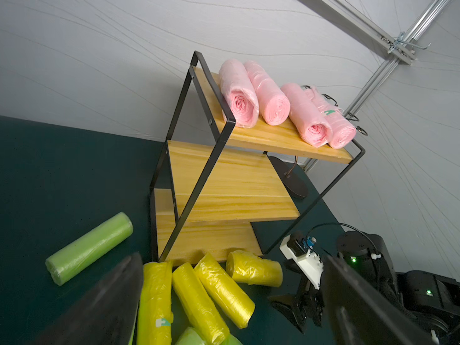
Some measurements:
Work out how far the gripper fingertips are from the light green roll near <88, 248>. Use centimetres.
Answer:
40 cm.
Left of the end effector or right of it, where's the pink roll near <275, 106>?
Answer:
Right.
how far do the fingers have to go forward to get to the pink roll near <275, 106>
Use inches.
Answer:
10 in.
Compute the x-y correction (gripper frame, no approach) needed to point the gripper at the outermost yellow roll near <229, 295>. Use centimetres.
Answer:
Left: 1 cm, down: 34 cm.
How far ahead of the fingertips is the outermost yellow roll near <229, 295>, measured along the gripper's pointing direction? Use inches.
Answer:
7 in.
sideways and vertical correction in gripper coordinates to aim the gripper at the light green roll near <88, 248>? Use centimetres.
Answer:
Left: 26 cm, down: 23 cm.
